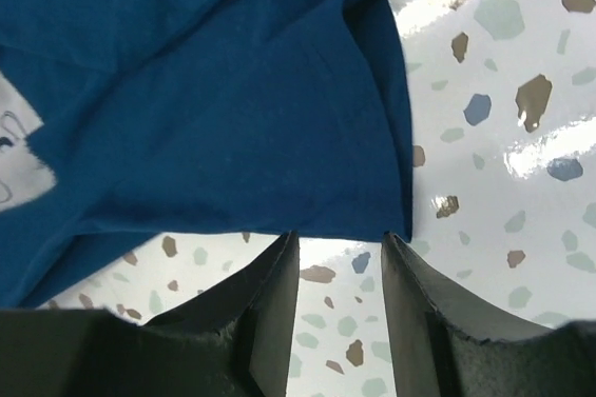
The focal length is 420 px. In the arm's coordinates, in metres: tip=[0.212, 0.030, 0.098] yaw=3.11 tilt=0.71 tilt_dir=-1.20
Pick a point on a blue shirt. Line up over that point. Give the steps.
Blue shirt: at (208, 90)
Where the gripper would land: (389, 189)
Gap right in the picture: about -0.106 m
Gap up in the picture: about 0.054 m
Picture right, in the arm's axes = (cos(yaw), sin(yaw)) = (cos(3.11), sin(3.11)) = (-1.000, 0.032)
Picture up, in the arm's axes = (-sin(yaw), cos(yaw)) = (-0.032, -1.000)
Move = gap right * picture right + gap up * picture up = -0.106 * (-1.000, 0.032) + 0.054 * (-0.032, -1.000) = (0.104, -0.057) m
New position = tip + move = (0.212, 0.030) + (0.104, -0.057) = (0.316, -0.027) m
Distance to move = sqrt(0.104^2 + (-0.057)^2) = 0.119 m
Lined up before moving (within 0.02 m)? 0.119 >= 0.02, so no
